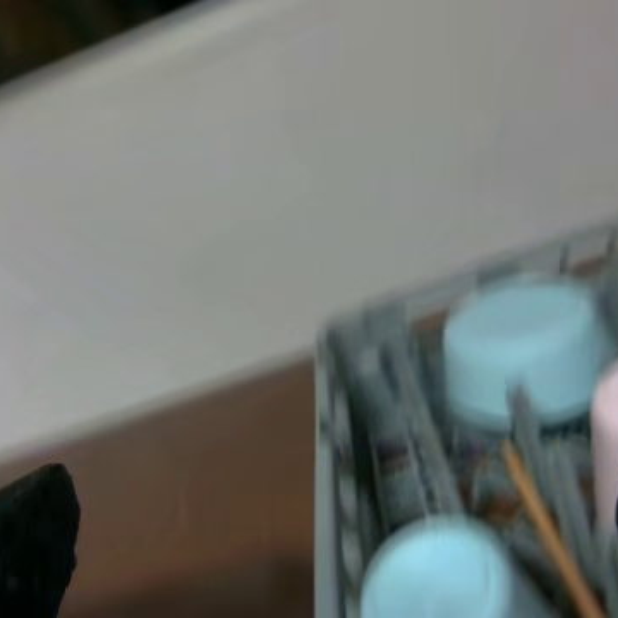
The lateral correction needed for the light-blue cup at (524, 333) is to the right.
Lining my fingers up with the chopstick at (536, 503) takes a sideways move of one hundred nine millimetres right.
